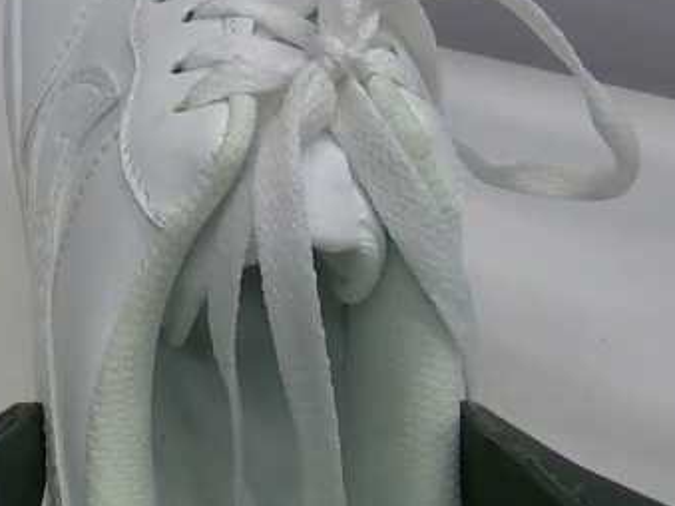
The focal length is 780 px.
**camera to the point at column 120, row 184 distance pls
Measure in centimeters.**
around 12.9 centimeters

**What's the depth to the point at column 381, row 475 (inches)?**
around 4.9 inches

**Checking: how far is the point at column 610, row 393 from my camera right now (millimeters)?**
around 372 millimeters

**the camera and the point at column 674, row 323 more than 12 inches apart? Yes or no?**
yes

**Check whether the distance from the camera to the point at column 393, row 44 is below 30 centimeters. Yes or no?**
yes

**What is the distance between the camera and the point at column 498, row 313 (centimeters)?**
around 40.9 centimeters

